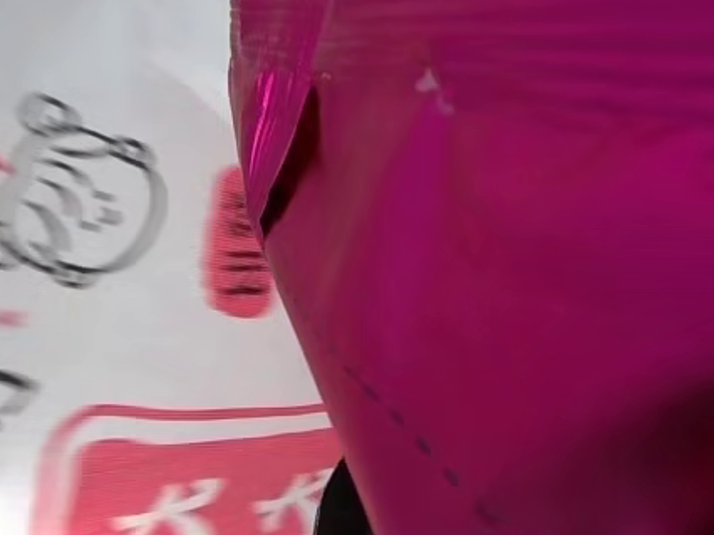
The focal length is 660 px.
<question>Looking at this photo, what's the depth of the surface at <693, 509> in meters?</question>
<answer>Looks like 0.076 metres.</answer>
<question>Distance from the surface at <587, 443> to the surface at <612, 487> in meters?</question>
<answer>It's about 0.006 metres.</answer>
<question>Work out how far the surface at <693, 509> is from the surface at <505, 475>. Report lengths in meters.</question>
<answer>Looks like 0.025 metres.</answer>
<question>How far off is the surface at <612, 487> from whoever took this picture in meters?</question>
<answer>About 0.071 metres.</answer>
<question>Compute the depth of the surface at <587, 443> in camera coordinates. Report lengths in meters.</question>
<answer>0.076 metres or so.</answer>
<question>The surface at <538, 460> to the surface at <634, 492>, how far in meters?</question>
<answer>That's roughly 0.012 metres.</answer>
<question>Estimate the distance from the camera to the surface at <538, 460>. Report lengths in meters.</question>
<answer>0.072 metres or so.</answer>
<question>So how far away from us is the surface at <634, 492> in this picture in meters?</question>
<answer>Roughly 0.073 metres from the viewpoint.</answer>
